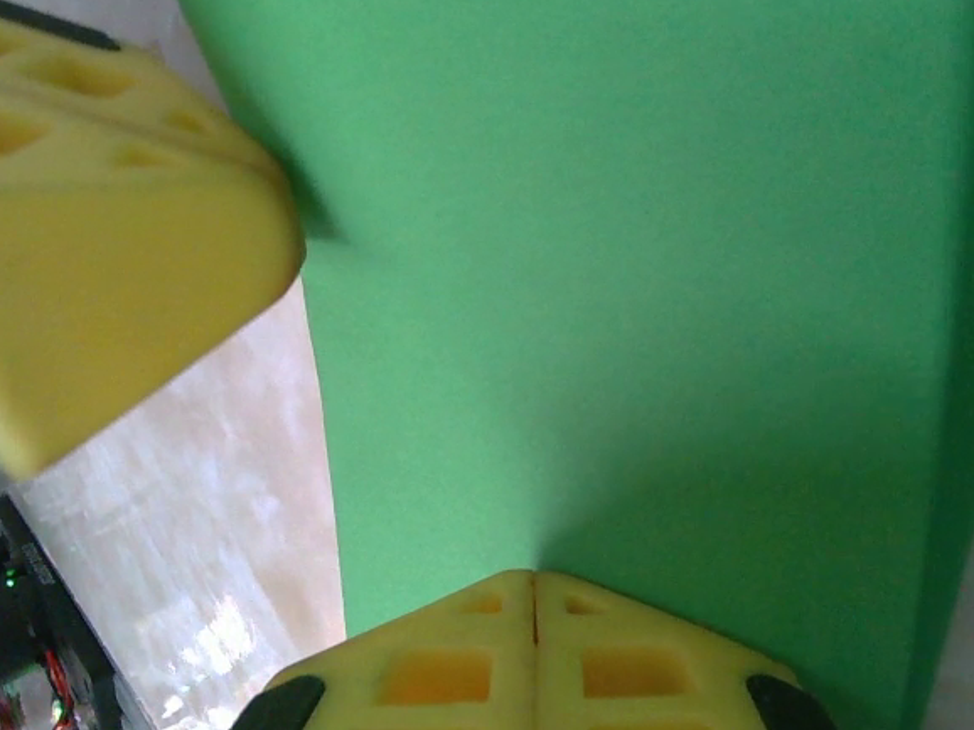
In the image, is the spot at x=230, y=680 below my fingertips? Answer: yes
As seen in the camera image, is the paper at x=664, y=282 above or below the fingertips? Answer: above
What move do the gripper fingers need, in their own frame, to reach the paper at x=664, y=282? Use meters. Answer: 0.013 m to the right, 0.051 m up and 0.007 m back
